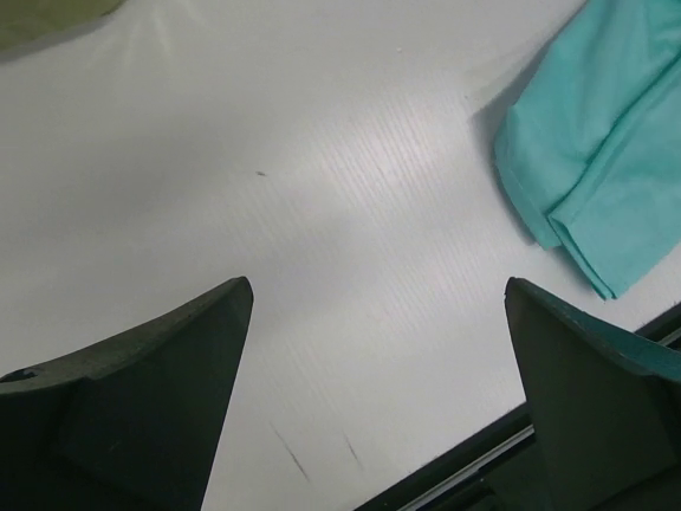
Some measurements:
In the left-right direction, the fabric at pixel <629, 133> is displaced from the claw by 204 millimeters right.
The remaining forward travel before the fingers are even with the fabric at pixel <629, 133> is 221 millimeters.
